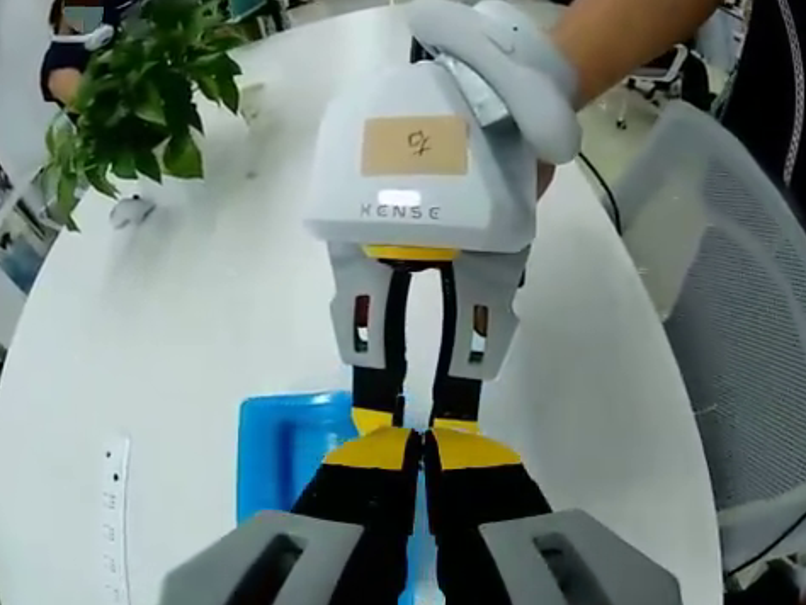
how long is the tan sticker actually, not in the image
(a) 2.5 centimetres (b) 12.0 centimetres (c) 5.5 centimetres (d) 1.2 centimetres
a
distance camera the tan sticker
(a) 1.9 centimetres (b) 8.2 centimetres (c) 3.1 centimetres (d) 5.1 centimetres
b
